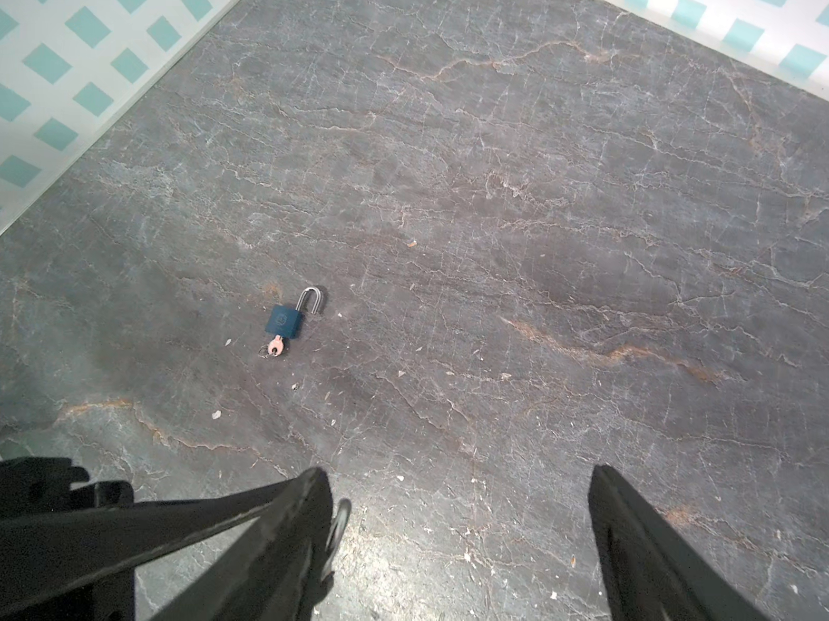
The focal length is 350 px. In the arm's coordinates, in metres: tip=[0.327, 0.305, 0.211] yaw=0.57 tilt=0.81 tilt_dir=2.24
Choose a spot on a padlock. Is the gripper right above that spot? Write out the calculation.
Padlock: pixel (286, 319)
Spot straight below the gripper: (480, 446)
Gap right in the picture ≈ -0.170 m
Gap up in the picture ≈ 0.100 m
Picture right, in the arm's axes = (cos(yaw), sin(yaw)) = (cos(0.57), sin(0.57)) = (0.842, 0.540)
Picture up, in the arm's axes = (-sin(yaw), cos(yaw)) = (-0.540, 0.842)
Move = gap right × picture right + gap up × picture up = -0.170 × (0.842, 0.540) + 0.100 × (-0.540, 0.842) = (-0.197, -0.008) m
Goal = tip + move = (0.327, 0.305) + (-0.197, -0.008) = (0.130, 0.297) m
Distance to move = √((-0.197)² + (-0.008)²) = 0.197 m
Lined up (within 0.02 m)? 0.197 ≥ 0.02, so no
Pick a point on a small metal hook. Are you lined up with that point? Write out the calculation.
Small metal hook: pixel (318, 297)
Spot straight below the gripper: (480, 446)
Gap right in the picture ≈ -0.144 m
Gap up in the picture ≈ 0.120 m
Picture right, in the arm's axes = (cos(yaw), sin(yaw)) = (cos(0.57), sin(0.57)) = (0.842, 0.540)
Picture up, in the arm's axes = (-sin(yaw), cos(yaw)) = (-0.540, 0.842)
Move = gap right × picture right + gap up × picture up = -0.144 × (0.842, 0.540) + 0.120 × (-0.540, 0.842) = (-0.186, 0.023) m
Goal = tip + move = (0.327, 0.305) + (-0.186, 0.023) = (0.141, 0.328) m
Distance to move = √((-0.186)² + 0.023²) = 0.187 m
Lined up (within 0.02 m)? 0.187 ≥ 0.02, so no
